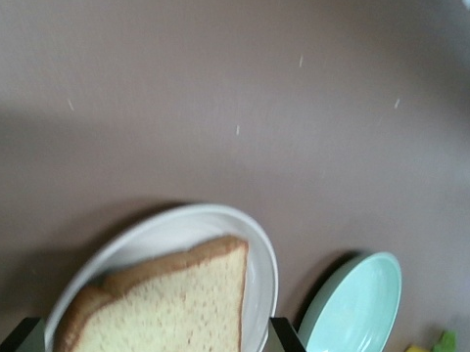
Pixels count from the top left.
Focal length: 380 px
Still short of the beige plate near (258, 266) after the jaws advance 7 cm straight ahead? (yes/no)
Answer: Yes.
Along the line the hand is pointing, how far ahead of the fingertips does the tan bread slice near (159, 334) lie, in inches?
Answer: Roughly 3.8 in.
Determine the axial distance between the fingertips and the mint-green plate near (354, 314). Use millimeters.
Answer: Roughly 298 mm.
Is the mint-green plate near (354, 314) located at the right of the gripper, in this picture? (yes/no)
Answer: Yes.
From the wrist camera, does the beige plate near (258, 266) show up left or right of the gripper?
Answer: Right.
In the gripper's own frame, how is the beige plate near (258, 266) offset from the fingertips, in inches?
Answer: 2.9 in right, 0.8 in down, 5.8 in forward.
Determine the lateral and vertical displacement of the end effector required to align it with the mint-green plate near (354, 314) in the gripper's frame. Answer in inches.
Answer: 8.9 in right, 5.1 in down.
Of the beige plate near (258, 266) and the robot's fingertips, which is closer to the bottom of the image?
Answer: The robot's fingertips.
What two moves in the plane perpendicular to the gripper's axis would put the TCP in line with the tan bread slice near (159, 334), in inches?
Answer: 0.2 in left, 2.1 in down.
